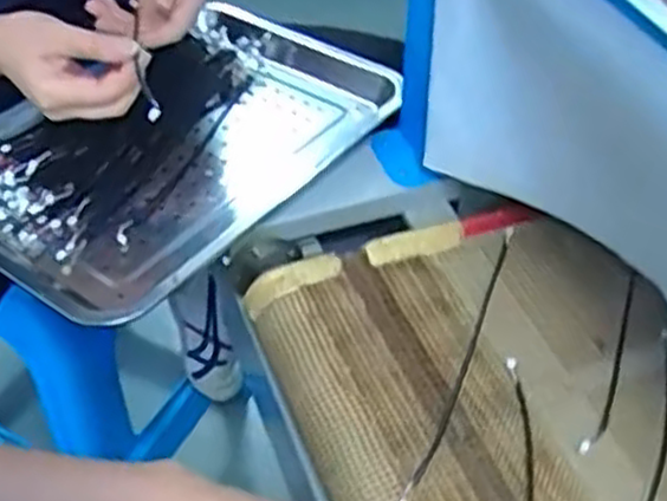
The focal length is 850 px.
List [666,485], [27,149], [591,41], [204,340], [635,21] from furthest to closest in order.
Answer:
[204,340] → [27,149] → [666,485] → [591,41] → [635,21]

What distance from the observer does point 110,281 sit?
66.7 centimetres

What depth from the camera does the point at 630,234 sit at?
1.921 feet

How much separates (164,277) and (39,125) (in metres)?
0.217

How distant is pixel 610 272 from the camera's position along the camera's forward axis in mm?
683

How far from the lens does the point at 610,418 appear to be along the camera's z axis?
23.29 inches

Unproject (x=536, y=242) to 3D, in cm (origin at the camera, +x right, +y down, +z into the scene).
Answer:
(17.3, -0.7, 72.3)

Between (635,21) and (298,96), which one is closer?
(635,21)

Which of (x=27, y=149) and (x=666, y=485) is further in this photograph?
(x=27, y=149)

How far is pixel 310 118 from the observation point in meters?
0.823

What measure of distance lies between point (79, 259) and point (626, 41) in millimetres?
441

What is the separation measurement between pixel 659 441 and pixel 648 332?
87mm

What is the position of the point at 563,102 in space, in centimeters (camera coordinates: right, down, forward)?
(15.6, -10.0, 57.5)

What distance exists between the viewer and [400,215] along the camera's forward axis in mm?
754

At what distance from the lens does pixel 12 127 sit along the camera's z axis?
0.767 meters

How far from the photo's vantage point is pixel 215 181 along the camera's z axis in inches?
29.86

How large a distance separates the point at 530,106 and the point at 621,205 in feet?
0.328

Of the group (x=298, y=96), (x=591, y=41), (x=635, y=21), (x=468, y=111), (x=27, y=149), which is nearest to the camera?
(x=635, y=21)

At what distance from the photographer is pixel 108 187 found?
0.743 meters

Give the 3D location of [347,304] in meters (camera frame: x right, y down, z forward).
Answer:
(0.011, 0.042, 0.660)

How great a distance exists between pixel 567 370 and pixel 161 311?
0.989 meters

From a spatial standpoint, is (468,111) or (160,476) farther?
(468,111)

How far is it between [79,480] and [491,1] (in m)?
0.419
